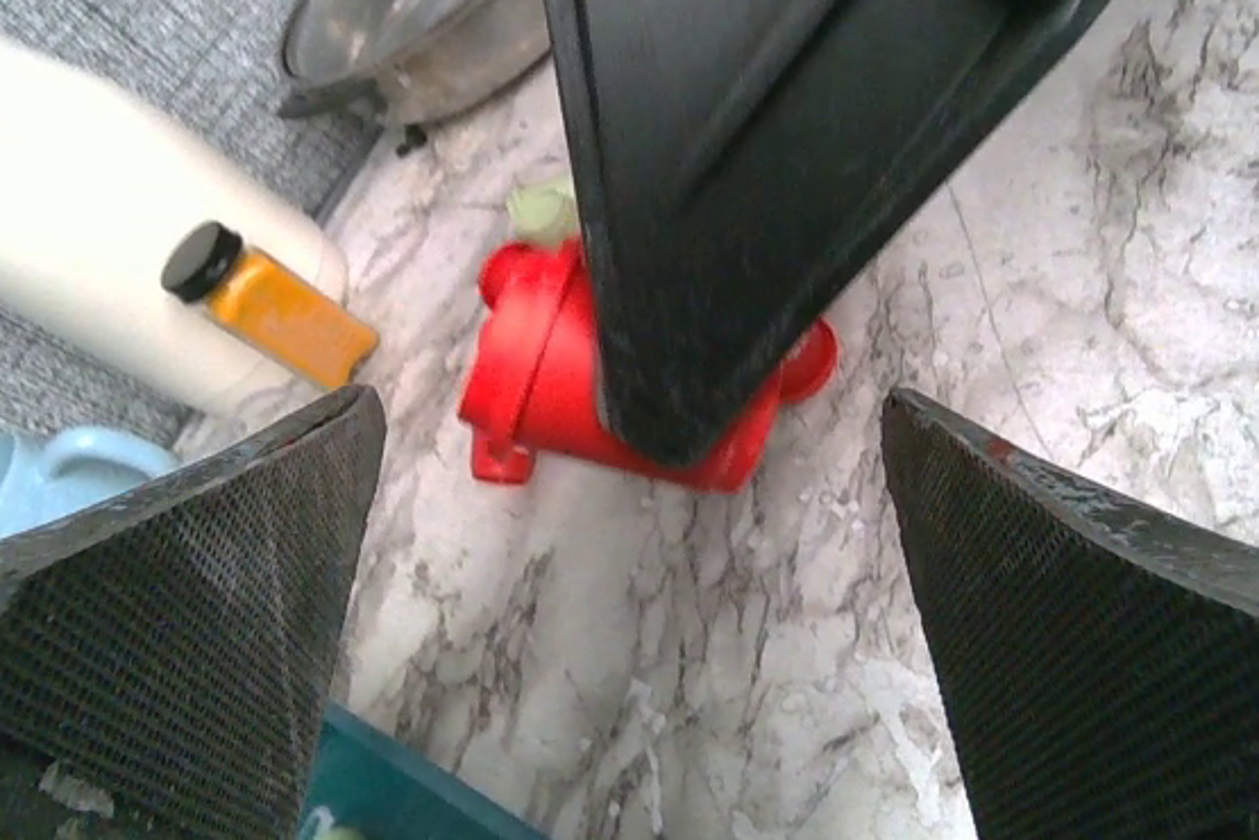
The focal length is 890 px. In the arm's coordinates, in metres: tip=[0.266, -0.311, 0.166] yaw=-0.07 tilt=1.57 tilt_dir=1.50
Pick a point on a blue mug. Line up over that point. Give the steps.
Blue mug: pixel (26, 482)
Where the gripper would land: (599, 405)
Gap right in the picture ≈ -0.401 m
Gap up in the picture ≈ 0.131 m (measured parallel to the ground, though from here the point appears below the landing spot)
Picture right, in the arm's axes = (cos(yaw), sin(yaw)) = (cos(-0.07), sin(-0.07)) = (0.998, -0.070)
Picture up, in the arm's axes = (-sin(yaw), cos(yaw)) = (0.070, 0.998)
Move = gap right × picture right + gap up × picture up = -0.401 × (0.998, -0.070) + 0.131 × (0.070, 0.998) = (-0.391, 0.159) m
New position = tip + move = (0.266, -0.311) + (-0.391, 0.159) = (-0.125, -0.152) m
Distance to move = √((-0.391)² + 0.159²) = 0.422 m
Lined up before moving (within 0.02 m)? 0.422 ≥ 0.02, so no
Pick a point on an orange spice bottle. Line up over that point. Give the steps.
Orange spice bottle: pixel (246, 289)
Where the gripper would land: (599, 405)
Gap right in the picture ≈ -0.268 m
Gap up in the picture ≈ 0.202 m
Picture right, in the arm's axes = (cos(yaw), sin(yaw)) = (cos(-0.07), sin(-0.07)) = (0.998, -0.070)
Picture up, in the arm's axes = (-sin(yaw), cos(yaw)) = (0.070, 0.998)
Move = gap right × picture right + gap up × picture up = -0.268 × (0.998, -0.070) + 0.202 × (0.070, 0.998) = (-0.253, 0.220) m
New position = tip + move = (0.266, -0.311) + (-0.253, 0.220) = (0.013, -0.091) m
Distance to move = √((-0.253)² + 0.220²) = 0.335 m
Lined up before moving (within 0.02 m)? 0.335 ≥ 0.02, so no
